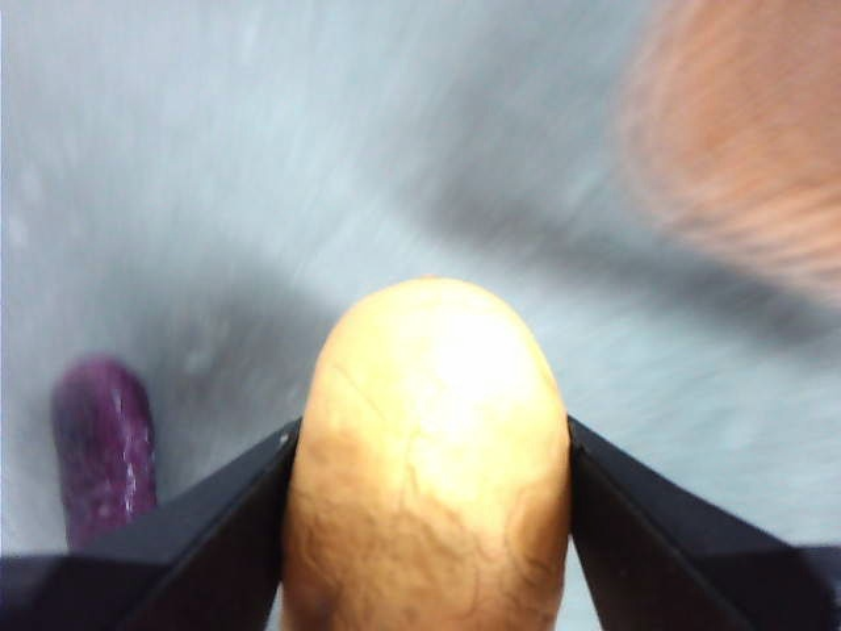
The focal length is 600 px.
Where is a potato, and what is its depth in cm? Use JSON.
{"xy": [427, 519], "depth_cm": 9.1}
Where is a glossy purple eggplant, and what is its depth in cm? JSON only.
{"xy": [103, 433], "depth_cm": 28.5}
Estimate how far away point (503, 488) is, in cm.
9.6
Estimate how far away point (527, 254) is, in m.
0.355
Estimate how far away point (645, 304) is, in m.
0.344
